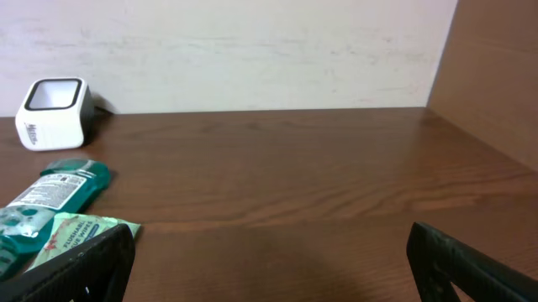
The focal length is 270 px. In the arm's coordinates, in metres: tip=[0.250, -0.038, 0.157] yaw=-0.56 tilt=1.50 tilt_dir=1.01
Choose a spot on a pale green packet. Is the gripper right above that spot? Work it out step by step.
Pale green packet: at (76, 226)
Where the gripper would land: below the image
Gap right in the image: about -0.189 m
Gap up in the image: about 0.130 m
Image right, in the arm's axes = (cos(yaw), sin(yaw)) = (cos(-0.56), sin(-0.56)) = (0.847, -0.531)
Image up, in the arm's axes = (-sin(yaw), cos(yaw)) = (0.531, 0.847)
Move = gap right * image right + gap up * image up = -0.189 * (0.847, -0.531) + 0.130 * (0.531, 0.847) = (-0.091, 0.210) m
Target = tip + move = (0.250, -0.038) + (-0.091, 0.210) = (0.159, 0.172) m
Distance to move = sqrt((-0.091)^2 + 0.210^2) = 0.229 m
Lined up (within 0.02 m)? 0.229 >= 0.02, so no
